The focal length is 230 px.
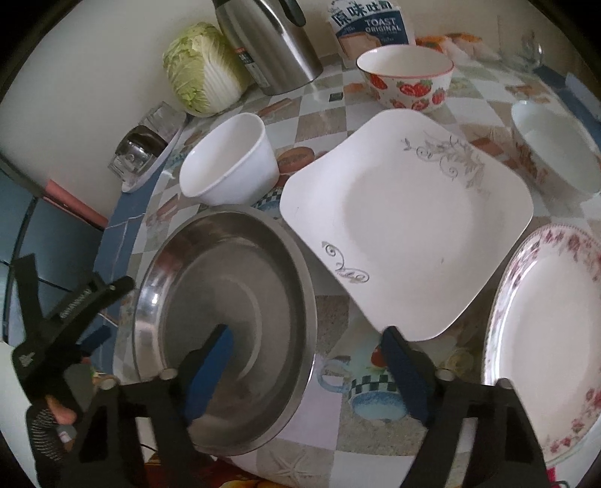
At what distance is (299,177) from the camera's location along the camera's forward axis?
0.629 feet

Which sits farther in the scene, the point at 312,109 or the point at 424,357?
the point at 312,109

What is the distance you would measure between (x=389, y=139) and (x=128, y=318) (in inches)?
16.87

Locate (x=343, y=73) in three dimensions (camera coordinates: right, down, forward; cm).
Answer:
(6.6, -32.3, 28.7)

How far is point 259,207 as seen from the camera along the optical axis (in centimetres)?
24.1

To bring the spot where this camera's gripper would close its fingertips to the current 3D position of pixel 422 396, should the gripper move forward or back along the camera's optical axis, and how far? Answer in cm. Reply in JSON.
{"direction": "back", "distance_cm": 6.5}

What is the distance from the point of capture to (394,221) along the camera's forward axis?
170mm

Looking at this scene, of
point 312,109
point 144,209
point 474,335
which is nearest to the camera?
point 474,335

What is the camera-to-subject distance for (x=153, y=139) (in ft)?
1.262

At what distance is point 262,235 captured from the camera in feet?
0.651

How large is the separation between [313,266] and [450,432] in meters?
0.160

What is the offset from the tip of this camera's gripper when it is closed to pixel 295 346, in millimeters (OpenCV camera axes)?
(-9, 28, 44)

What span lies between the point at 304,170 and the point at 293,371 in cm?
16.8

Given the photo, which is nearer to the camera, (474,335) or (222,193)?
(474,335)

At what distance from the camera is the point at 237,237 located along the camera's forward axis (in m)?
0.230

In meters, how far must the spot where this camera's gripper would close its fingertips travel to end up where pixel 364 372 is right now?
0.060

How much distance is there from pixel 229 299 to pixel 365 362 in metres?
0.137

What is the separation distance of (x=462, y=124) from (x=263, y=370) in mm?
324

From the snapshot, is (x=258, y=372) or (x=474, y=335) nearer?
(x=474, y=335)

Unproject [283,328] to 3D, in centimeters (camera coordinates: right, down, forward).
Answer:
(-1.7, 5.2, 18.2)

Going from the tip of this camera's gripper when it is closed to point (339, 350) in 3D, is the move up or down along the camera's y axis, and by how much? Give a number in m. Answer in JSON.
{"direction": "down", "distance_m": 0.027}

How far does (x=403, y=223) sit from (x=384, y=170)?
5.8 centimetres

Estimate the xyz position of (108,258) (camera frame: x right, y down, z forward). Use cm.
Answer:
(-46.0, -1.4, 39.7)

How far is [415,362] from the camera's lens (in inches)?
3.05

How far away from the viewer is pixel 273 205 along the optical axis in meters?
0.233

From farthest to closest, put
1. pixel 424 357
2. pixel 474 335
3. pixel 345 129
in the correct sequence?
pixel 345 129
pixel 474 335
pixel 424 357

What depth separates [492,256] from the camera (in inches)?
4.60
